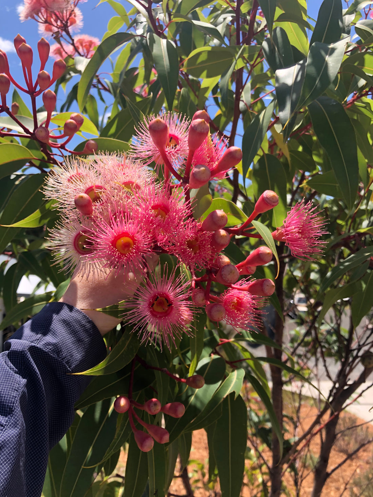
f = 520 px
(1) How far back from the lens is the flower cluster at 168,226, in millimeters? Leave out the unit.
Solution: 562
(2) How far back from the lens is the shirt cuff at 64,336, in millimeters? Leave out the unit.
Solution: 614
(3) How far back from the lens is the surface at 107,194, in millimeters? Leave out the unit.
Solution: 586
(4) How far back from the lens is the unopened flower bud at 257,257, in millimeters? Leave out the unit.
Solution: 570
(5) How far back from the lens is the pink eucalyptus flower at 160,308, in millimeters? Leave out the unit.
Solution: 597
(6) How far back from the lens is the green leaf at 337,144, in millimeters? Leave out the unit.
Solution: 658
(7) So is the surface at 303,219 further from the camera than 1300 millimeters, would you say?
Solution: No.
